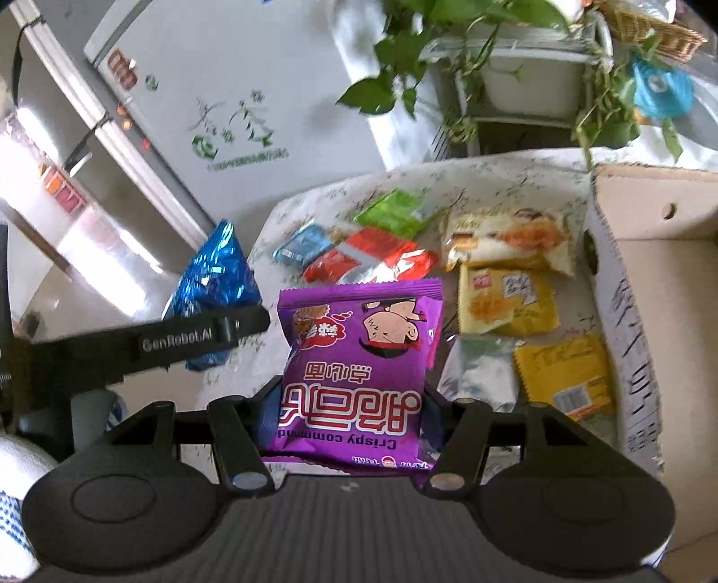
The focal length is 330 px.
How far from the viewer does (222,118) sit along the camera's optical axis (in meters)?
0.44

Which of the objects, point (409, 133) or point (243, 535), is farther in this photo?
point (409, 133)

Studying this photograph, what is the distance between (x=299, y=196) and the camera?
0.48 meters

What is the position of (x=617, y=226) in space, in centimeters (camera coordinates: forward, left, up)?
(21.3, -23.1, 6.9)

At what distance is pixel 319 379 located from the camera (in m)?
0.12

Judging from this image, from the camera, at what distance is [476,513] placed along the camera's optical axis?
0.150 ft

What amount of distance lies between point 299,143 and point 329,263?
238mm

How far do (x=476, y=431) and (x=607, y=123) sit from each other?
1.327 feet

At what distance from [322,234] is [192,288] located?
0.22 metres

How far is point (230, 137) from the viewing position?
475 mm

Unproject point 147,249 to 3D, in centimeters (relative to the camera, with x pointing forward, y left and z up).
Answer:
(103.7, 72.7, 20.8)

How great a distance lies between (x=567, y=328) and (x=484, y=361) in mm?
85

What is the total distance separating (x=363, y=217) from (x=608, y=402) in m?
0.31

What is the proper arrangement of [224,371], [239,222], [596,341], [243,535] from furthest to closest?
1. [239,222]
2. [224,371]
3. [596,341]
4. [243,535]

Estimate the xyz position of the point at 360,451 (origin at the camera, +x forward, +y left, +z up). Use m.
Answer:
(0.107, -0.004, -0.050)

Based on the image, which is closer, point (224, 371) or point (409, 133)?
point (224, 371)

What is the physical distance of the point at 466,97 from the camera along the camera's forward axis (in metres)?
0.50

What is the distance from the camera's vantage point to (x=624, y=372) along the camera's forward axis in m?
0.16

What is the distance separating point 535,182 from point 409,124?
0.22 meters

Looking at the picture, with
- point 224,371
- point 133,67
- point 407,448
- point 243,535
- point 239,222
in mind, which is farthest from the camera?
point 239,222

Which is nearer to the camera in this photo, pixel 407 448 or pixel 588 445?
pixel 588 445

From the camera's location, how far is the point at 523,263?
24.4cm

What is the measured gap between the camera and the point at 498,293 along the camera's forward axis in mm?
248
